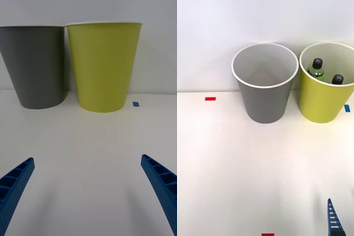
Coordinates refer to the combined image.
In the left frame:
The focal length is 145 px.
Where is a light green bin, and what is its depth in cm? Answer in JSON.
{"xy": [103, 66], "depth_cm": 35.9}
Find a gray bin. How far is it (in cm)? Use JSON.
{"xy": [35, 66], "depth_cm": 38.9}
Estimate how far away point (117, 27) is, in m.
0.307
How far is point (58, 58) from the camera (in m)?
0.415
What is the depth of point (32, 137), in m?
0.336
